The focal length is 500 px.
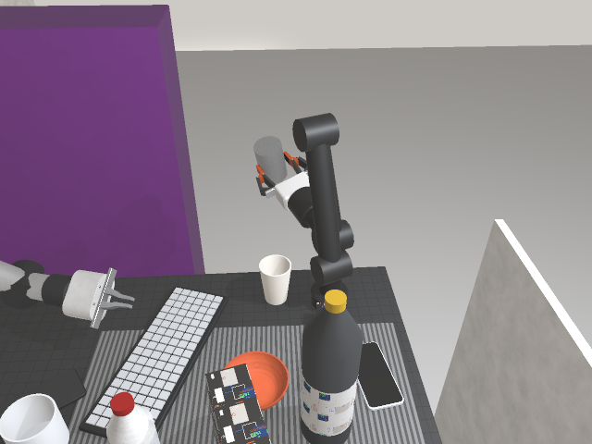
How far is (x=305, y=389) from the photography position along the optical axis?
30.22 inches

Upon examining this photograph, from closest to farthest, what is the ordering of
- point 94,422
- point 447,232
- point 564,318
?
point 94,422 → point 564,318 → point 447,232

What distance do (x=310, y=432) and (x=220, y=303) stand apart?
14.11 inches

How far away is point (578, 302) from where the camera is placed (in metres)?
2.20

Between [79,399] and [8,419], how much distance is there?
0.12 m

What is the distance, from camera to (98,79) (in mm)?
1488

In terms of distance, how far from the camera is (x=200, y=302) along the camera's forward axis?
107.2 cm

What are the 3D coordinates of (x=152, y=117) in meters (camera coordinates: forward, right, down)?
(1.574, -0.454, -0.328)

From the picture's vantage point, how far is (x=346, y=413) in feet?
2.57

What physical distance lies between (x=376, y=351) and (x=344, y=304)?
35.3 cm

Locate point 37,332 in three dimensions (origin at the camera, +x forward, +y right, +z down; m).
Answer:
(1.028, -0.532, 0.228)

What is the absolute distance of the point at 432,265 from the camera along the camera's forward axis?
7.845 feet

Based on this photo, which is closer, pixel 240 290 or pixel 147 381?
pixel 147 381

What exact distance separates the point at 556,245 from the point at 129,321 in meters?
2.22

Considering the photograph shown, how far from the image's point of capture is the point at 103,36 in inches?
55.78

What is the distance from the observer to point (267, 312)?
3.539 feet

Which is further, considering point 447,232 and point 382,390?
point 447,232
